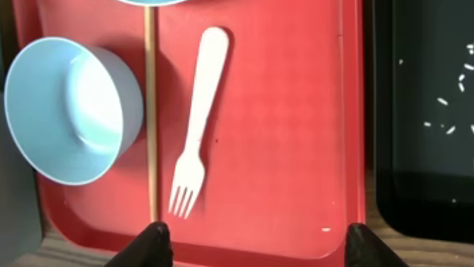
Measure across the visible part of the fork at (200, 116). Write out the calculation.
True size ≈ 16.1 cm
Opposite edges: (180, 217), (218, 29)
Size in the image = √((218 - 180)² + (217 - 29)²) = 192 px
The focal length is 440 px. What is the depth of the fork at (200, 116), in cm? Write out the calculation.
Depth = focal length · true size / size in the image = 440 · 16.1 / 192 = 36.9 cm
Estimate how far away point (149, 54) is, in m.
0.35
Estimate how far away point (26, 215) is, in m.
0.42
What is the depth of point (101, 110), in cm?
38.3
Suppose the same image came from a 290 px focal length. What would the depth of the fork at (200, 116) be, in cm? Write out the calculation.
Depth = focal length · true size / size in the image = 290 · 16.1 / 192 = 24.3 cm
